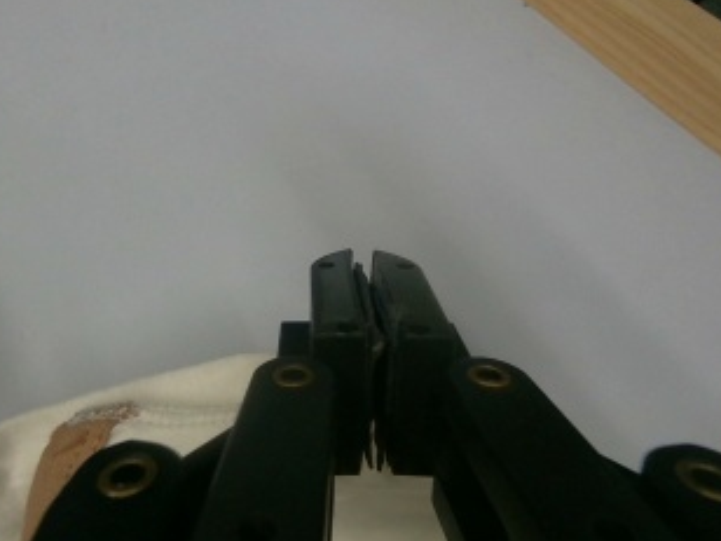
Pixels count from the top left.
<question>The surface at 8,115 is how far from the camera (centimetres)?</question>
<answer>20.1 centimetres</answer>
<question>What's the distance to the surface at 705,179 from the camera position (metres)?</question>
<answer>0.205 metres</answer>
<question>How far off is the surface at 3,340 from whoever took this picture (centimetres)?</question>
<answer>15.8 centimetres</answer>
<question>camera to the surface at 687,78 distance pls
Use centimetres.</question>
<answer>26.2 centimetres</answer>
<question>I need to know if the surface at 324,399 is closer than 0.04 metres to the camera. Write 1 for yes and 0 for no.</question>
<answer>0</answer>
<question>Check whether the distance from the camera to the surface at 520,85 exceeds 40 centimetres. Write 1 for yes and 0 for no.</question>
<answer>0</answer>
